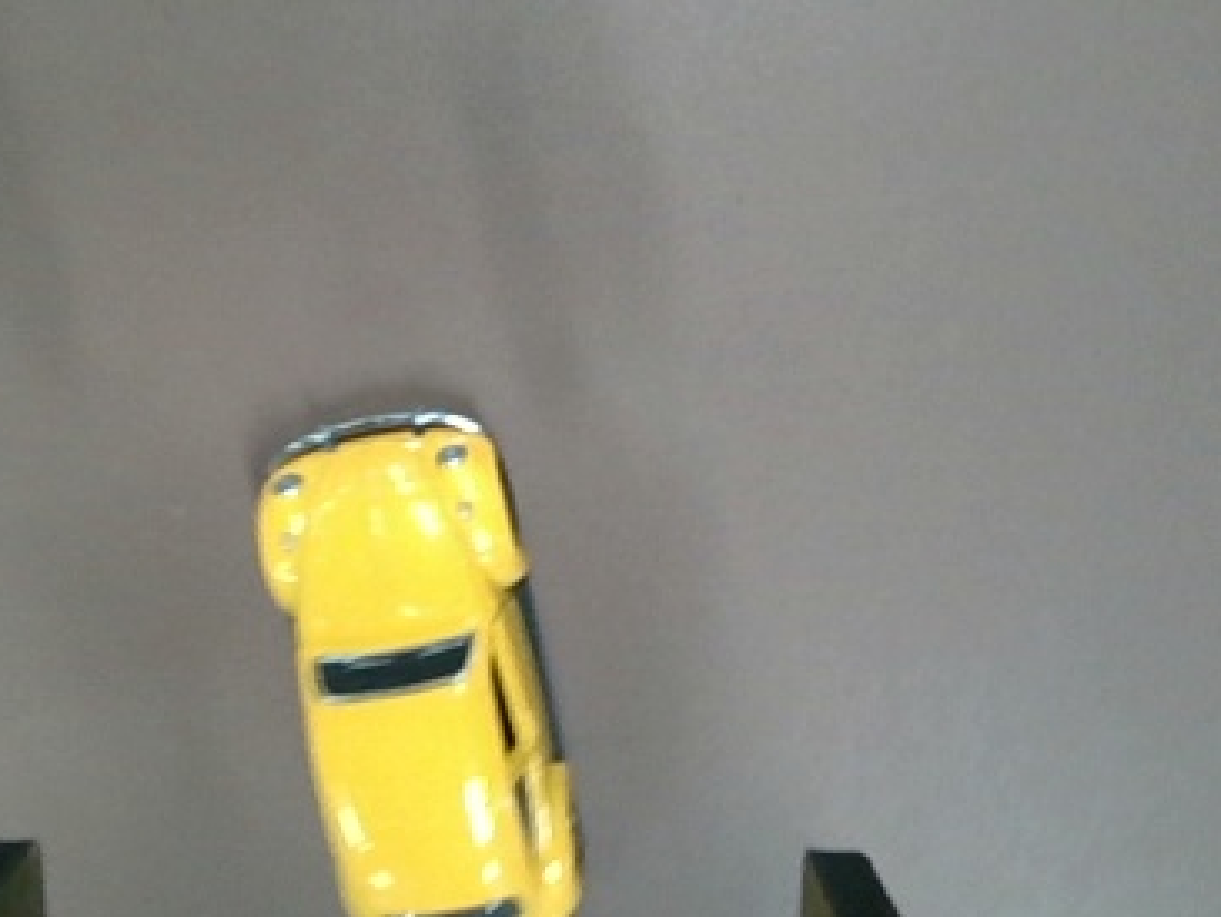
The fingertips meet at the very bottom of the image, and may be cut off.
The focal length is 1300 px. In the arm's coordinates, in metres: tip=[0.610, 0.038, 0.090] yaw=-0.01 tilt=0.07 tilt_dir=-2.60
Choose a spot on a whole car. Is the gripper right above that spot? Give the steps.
Whole car: at (419, 697)
Going straight down, the gripper lands at: (473, 703)
Gap right in the image ≈ -0.009 m
Gap up in the image ≈ 0.002 m
Image right, in the arm's axes = (cos(yaw), sin(yaw)) = (cos(-0.01), sin(-0.01)) = (1.000, -0.010)
Image up, in the arm's axes = (-sin(yaw), cos(yaw)) = (0.010, 1.000)
Move = gap right × image right + gap up × image up = -0.009 × (1.000, -0.010) + 0.002 × (0.010, 1.000) = (-0.009, 0.002) m
Goal = tip + move = (0.610, 0.038) + (-0.009, 0.002) = (0.601, 0.040) m
Distance to move = √((-0.009)² + 0.002²) = 0.009 m
Lined up (within 0.02 m)? 0.009 < 0.02, so yes
